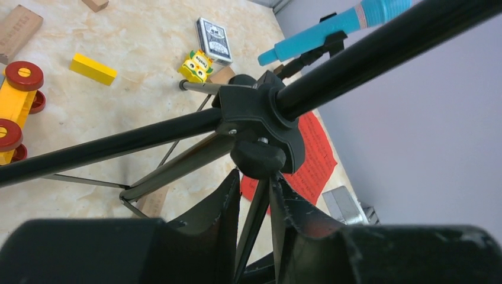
Of the yellow brick at pixel (87, 67) and the wooden block at pixel (21, 23), the one the claw is nearest to is the yellow brick.
I need to move sideways to line up with the owl block at pixel (196, 69), and the move is 10.6 cm left.
Laterally, the colourful toy vehicle at pixel (21, 97) lies away from the gripper tips by 22.4 cm left.
